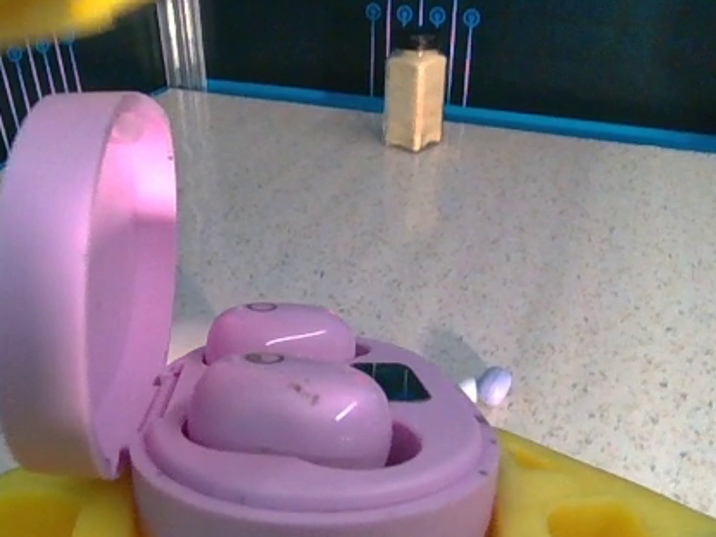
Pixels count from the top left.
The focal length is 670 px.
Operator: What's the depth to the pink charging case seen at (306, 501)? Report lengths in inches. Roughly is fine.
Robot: 2 in
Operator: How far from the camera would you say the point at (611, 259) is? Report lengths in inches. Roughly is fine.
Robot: 18 in
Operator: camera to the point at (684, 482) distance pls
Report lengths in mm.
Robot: 301 mm
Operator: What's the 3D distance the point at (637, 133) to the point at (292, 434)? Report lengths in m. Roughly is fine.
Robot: 0.70 m
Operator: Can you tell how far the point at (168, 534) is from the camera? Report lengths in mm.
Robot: 61 mm
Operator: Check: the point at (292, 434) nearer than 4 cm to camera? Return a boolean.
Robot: false
